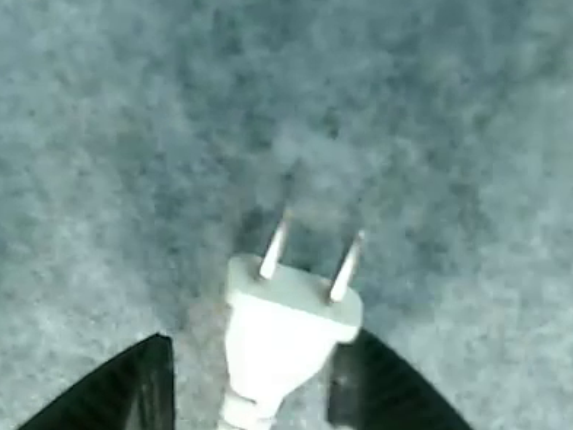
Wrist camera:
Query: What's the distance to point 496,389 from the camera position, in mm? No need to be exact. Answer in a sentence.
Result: The camera sees point 496,389 at a depth of 131 millimeters.
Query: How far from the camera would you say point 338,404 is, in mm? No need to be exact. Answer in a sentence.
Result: Relative to the camera, point 338,404 sits at a depth of 105 millimeters.
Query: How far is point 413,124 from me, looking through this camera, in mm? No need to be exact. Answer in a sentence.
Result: Along the camera's viewing axis, point 413,124 is 107 millimeters out.
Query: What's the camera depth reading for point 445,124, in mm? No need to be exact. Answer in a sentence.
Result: Looking through the camera, point 445,124 is about 107 millimeters away.
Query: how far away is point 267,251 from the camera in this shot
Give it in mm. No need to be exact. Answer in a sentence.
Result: From where the picture was taken, point 267,251 is about 112 millimeters away.
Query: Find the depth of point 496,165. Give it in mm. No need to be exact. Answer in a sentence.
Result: Relative to the camera, point 496,165 sits at a depth of 111 millimeters.
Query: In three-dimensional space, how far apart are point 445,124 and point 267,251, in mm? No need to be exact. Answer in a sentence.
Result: The vector from point 445,124 to point 267,251 has a length of 36 millimeters.
